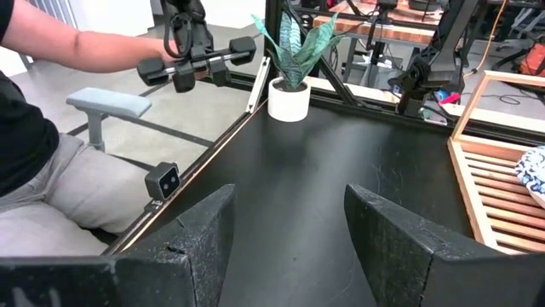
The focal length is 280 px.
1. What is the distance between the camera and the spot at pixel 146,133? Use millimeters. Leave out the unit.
2210
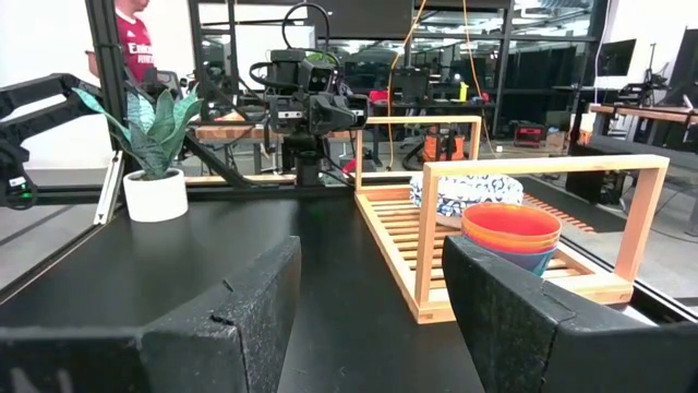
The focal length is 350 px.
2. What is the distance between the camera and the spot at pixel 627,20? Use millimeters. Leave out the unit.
4419
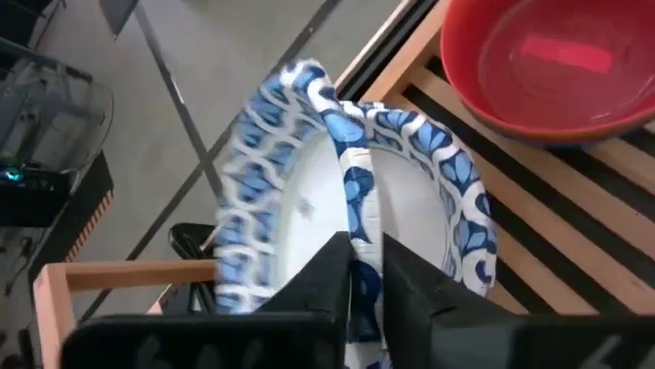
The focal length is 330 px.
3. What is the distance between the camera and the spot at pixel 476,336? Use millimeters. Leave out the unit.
45
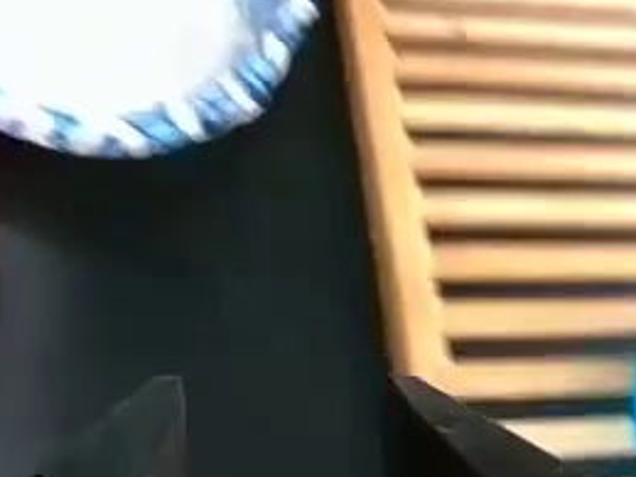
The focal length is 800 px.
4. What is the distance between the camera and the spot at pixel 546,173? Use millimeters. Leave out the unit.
401
